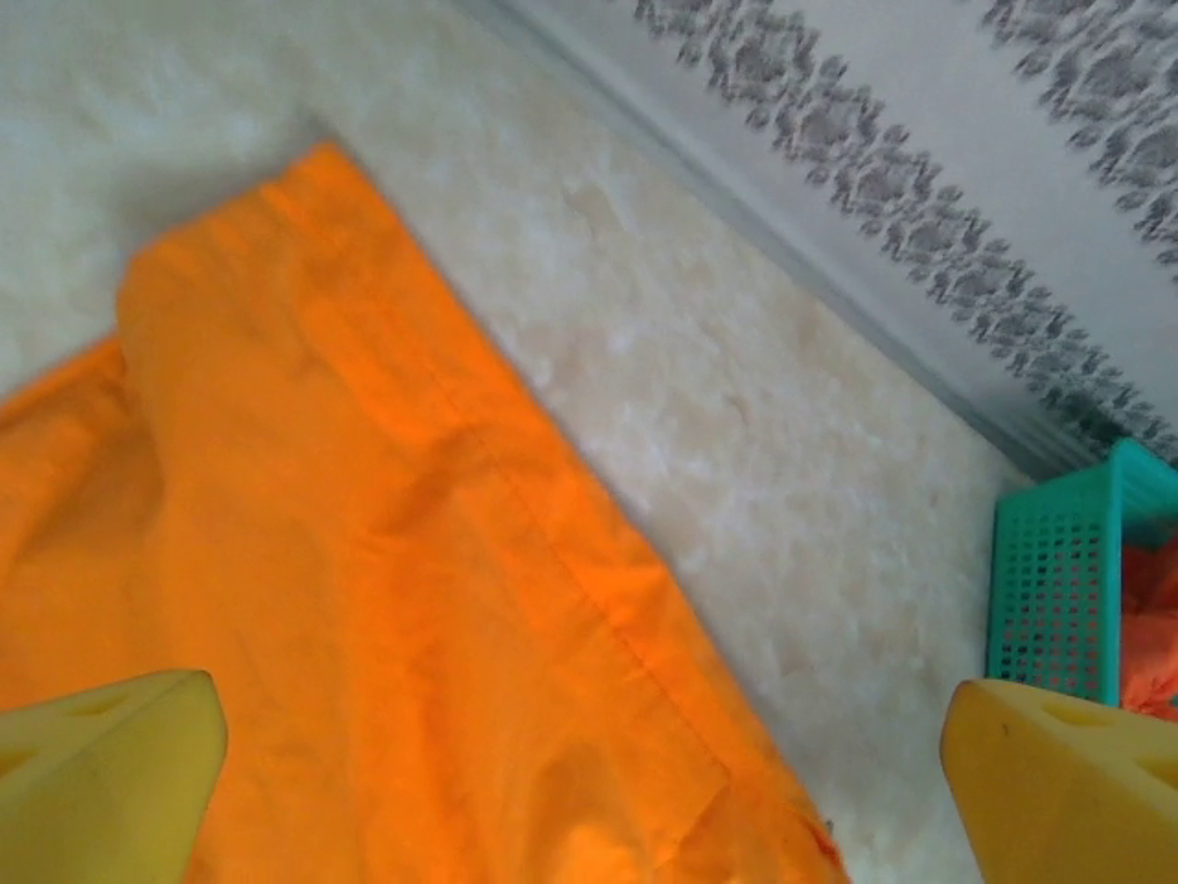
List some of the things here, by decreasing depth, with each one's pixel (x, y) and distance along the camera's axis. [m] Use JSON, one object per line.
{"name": "orange cloth", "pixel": [1149, 592], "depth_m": 0.596}
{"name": "green plastic basket", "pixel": [1055, 623], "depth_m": 0.546}
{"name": "orange cloth", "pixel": [297, 472], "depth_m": 0.304}

